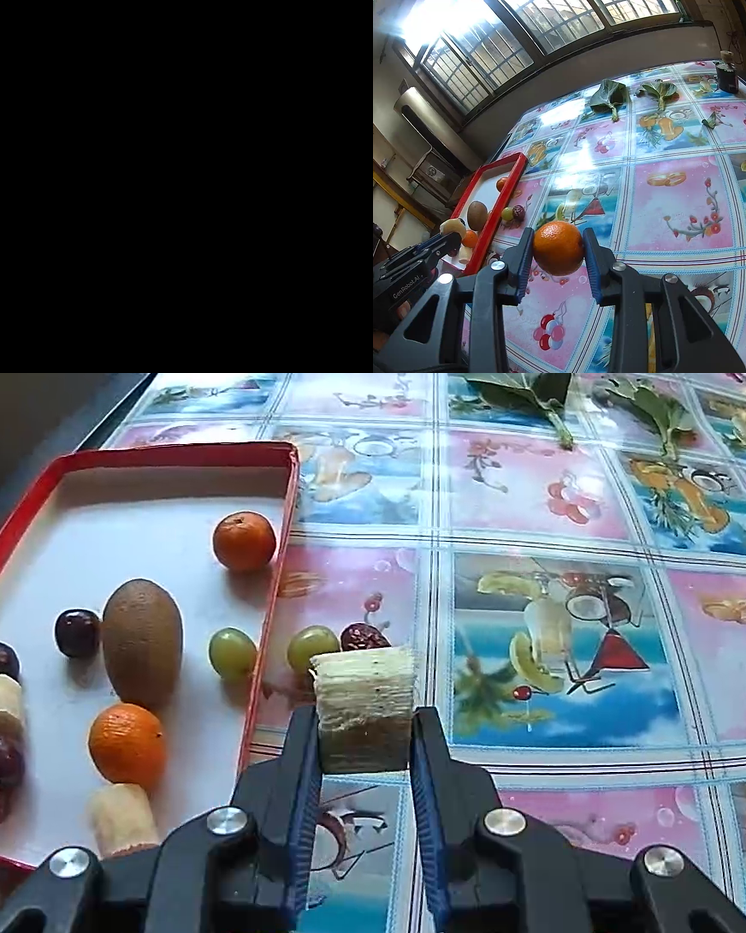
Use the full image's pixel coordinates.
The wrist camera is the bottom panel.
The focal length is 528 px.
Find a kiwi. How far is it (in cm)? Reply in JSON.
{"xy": [143, 642], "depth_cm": 21.5}
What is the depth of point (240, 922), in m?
0.067
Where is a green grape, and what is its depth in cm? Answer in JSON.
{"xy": [232, 653], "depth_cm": 23.7}
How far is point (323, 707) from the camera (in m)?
0.113
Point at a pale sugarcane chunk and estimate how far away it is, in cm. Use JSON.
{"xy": [364, 702], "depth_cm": 11.3}
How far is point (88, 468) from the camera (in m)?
0.354
